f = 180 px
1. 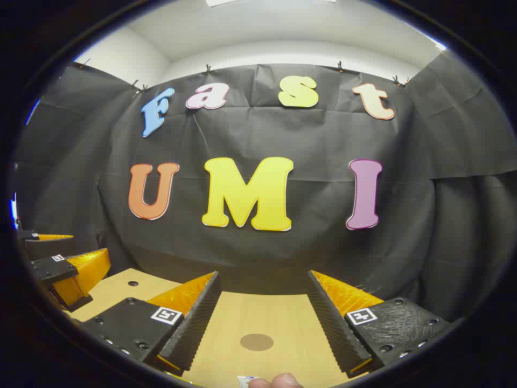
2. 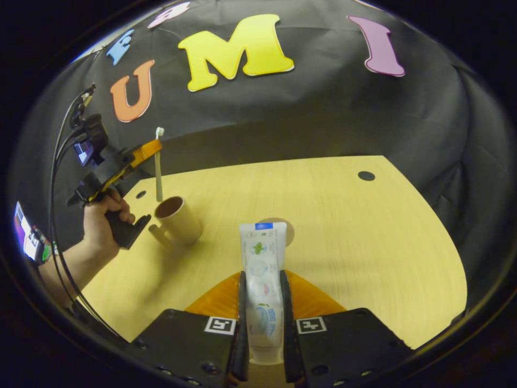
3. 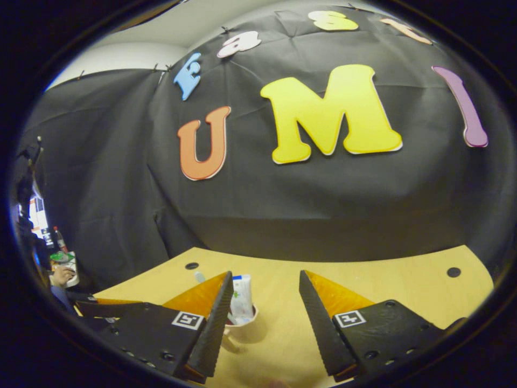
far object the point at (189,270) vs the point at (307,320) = The point at (189,270).
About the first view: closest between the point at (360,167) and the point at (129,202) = The point at (360,167).
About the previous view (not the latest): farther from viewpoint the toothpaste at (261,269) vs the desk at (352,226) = The desk.
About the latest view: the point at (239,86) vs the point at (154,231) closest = The point at (239,86).
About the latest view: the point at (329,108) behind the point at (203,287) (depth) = 27.0 cm.
